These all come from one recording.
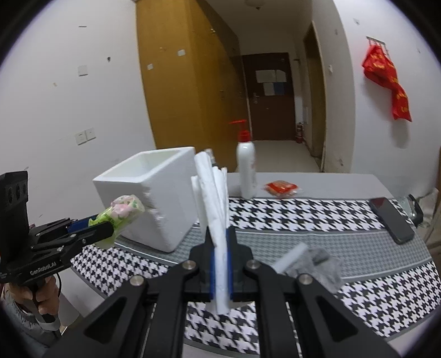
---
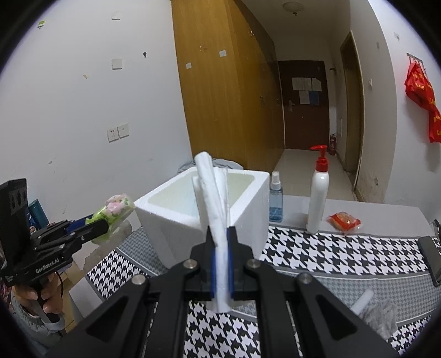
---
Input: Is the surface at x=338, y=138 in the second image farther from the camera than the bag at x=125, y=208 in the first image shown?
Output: yes
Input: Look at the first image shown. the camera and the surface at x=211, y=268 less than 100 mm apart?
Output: yes
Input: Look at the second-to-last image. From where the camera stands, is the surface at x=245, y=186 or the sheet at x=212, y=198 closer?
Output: the sheet at x=212, y=198
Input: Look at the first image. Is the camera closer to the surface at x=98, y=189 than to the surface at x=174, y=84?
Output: yes
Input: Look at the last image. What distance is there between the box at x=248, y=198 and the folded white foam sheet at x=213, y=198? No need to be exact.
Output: ~123 mm
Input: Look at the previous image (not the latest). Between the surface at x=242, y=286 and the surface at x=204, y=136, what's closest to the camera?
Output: the surface at x=242, y=286
